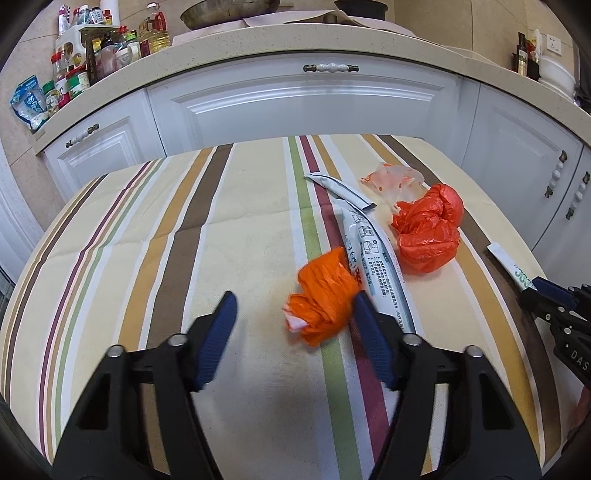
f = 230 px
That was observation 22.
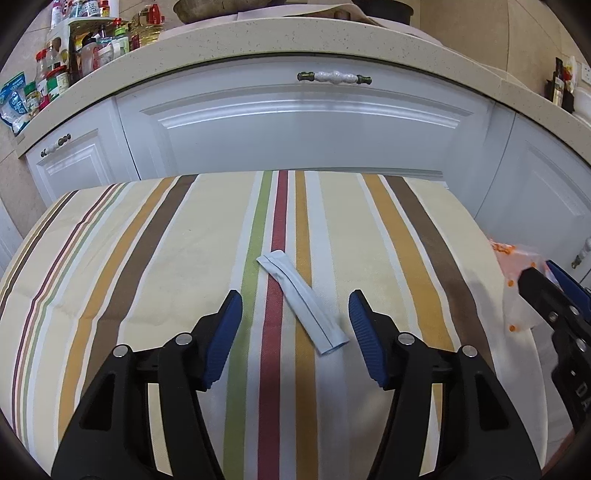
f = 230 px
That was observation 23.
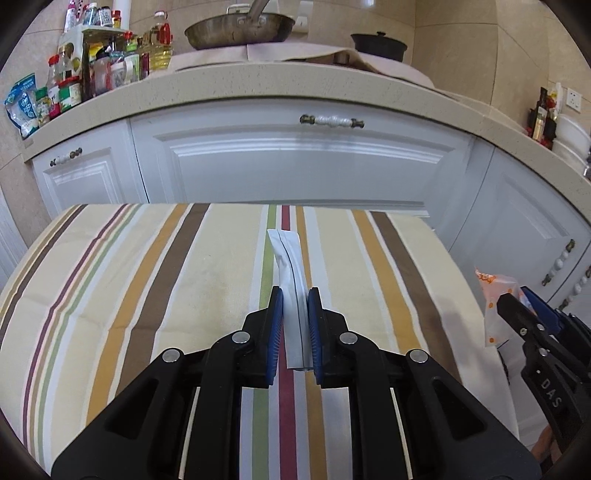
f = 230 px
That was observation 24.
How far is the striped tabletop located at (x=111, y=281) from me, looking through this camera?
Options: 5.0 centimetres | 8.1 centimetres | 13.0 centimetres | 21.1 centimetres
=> 21.1 centimetres
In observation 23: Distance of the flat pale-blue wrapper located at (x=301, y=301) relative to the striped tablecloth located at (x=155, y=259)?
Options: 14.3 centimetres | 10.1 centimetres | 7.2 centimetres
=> 14.3 centimetres
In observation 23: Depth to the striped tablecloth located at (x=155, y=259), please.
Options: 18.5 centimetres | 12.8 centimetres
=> 18.5 centimetres
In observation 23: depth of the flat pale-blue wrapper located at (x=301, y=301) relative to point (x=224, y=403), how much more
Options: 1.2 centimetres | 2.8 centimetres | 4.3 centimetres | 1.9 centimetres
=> 4.3 centimetres
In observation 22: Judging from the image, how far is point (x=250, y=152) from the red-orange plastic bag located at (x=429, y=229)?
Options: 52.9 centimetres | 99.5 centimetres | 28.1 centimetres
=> 28.1 centimetres
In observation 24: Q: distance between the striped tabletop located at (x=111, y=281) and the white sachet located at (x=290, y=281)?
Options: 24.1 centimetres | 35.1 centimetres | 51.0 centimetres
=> 24.1 centimetres
